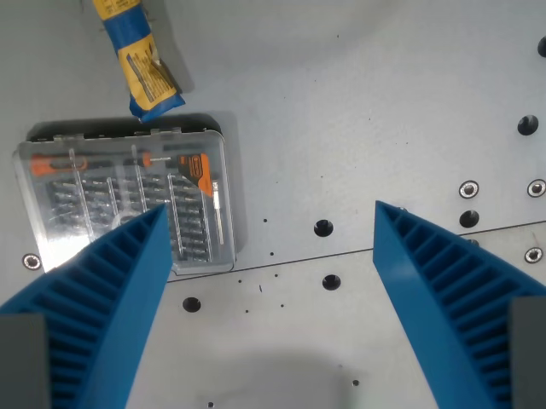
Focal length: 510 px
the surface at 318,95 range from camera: 16.9 inches
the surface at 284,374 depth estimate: 21.8 inches
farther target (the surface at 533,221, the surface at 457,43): the surface at 533,221
